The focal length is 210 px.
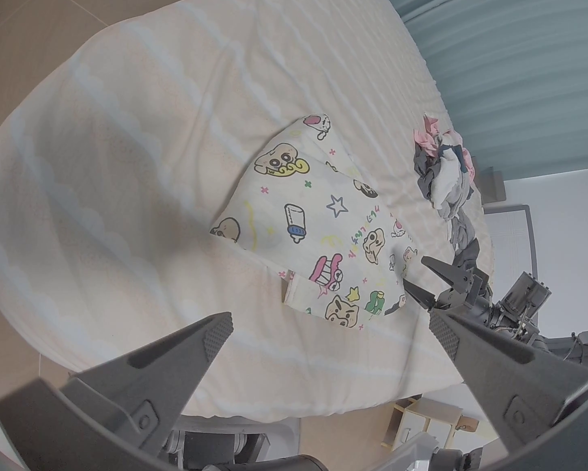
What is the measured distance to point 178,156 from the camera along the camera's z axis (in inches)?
6.74

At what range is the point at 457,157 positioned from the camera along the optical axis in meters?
0.513

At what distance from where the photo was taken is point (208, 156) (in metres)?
0.189

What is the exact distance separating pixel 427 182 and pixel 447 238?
0.988 feet

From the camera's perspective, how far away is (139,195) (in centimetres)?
15.1

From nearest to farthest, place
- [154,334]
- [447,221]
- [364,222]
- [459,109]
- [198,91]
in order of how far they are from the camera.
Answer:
1. [154,334]
2. [198,91]
3. [364,222]
4. [447,221]
5. [459,109]

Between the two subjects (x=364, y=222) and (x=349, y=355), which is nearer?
(x=364, y=222)

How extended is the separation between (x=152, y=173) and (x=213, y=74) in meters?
0.128

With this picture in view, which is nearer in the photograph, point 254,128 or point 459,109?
point 254,128

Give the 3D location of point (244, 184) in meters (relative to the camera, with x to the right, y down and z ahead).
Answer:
(-0.045, -0.045, 0.188)

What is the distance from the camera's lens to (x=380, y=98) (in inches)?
15.60

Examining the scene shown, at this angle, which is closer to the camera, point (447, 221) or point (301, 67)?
point (301, 67)

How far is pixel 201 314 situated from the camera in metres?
0.179

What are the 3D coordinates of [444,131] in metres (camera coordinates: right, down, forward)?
(0.695, -0.483, 0.754)

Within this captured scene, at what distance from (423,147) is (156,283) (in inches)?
25.82

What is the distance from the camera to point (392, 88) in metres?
0.442

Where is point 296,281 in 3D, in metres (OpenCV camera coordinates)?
(0.002, 0.049, 0.224)

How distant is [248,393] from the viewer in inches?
7.84

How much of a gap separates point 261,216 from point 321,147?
11.0 centimetres

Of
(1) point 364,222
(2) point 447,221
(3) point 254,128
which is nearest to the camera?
(3) point 254,128

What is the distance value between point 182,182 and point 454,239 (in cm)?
86.1

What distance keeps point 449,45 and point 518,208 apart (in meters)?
1.451

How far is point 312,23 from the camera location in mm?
277
